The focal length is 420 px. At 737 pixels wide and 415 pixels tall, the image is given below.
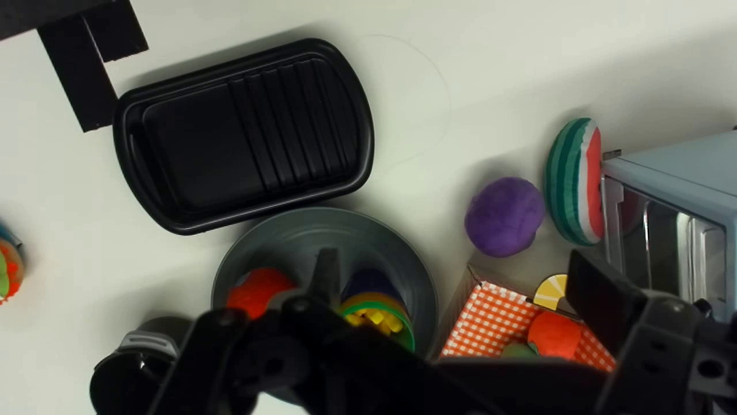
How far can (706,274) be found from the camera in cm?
31.9

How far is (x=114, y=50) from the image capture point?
0.427m

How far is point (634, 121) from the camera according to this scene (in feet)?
1.434

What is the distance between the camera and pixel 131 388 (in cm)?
49.5

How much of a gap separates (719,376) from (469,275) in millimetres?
329

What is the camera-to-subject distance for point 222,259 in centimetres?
45.1

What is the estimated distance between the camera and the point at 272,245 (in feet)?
1.555

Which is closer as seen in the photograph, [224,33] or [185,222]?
[224,33]

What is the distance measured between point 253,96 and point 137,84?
0.120 metres

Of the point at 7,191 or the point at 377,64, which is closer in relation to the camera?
the point at 377,64

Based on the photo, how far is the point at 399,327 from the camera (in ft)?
1.358

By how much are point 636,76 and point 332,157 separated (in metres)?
0.318

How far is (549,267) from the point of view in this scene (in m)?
0.485

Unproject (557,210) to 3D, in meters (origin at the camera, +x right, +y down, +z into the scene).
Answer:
(0.189, 0.002, 0.427)

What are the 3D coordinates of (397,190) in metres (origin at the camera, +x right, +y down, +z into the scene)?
(0.030, -0.020, 0.463)

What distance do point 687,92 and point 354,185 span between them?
1.149 ft

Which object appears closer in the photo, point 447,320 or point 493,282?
point 493,282

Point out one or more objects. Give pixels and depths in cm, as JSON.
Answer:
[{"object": "purple ball", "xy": [504, 217], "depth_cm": 40.6}, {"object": "watermelon slice", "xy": [573, 182], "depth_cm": 40.8}]
